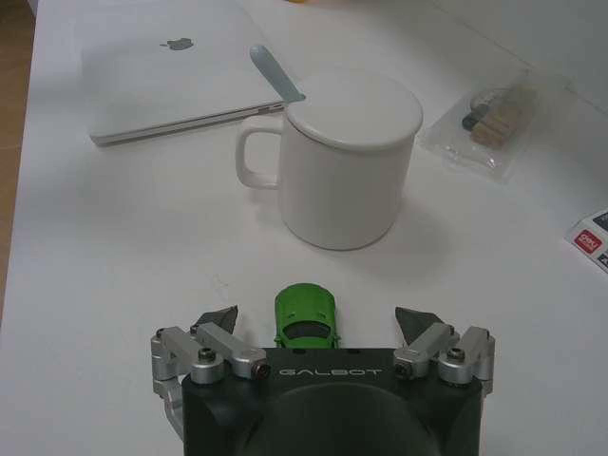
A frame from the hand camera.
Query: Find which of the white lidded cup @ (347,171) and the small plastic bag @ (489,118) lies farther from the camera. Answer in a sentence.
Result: The more distant is the small plastic bag.
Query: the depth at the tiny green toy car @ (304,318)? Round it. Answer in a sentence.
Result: Its depth is about 9 inches.
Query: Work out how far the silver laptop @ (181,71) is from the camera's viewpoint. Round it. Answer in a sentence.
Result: It's about 16 inches away.
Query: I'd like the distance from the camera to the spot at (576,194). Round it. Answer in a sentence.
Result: I'd say 13 inches.
